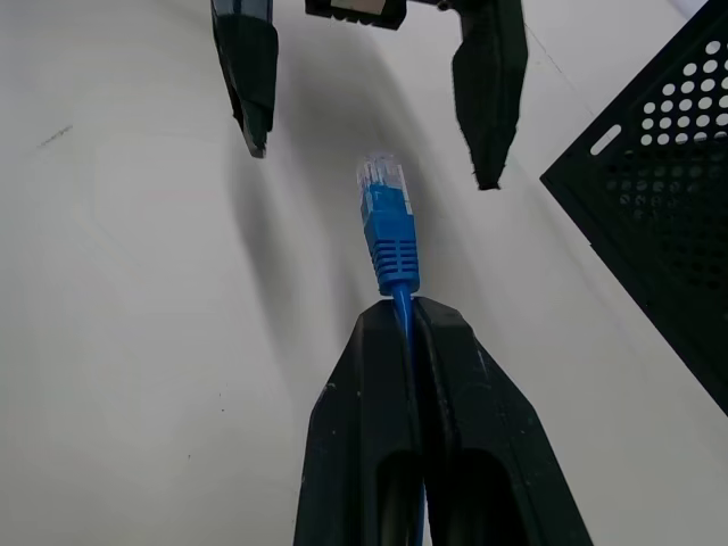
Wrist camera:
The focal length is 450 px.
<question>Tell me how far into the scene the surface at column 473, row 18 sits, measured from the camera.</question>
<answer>0.140m</answer>
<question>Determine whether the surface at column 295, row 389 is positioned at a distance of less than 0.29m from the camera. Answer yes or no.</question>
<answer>Yes</answer>
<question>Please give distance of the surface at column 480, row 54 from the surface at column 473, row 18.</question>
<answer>0.012m</answer>
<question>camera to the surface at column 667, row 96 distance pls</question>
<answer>0.206m</answer>
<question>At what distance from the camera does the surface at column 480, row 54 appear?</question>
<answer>0.138m</answer>
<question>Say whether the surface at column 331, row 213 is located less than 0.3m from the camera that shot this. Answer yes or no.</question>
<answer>Yes</answer>
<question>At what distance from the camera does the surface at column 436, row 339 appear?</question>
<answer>0.074m</answer>
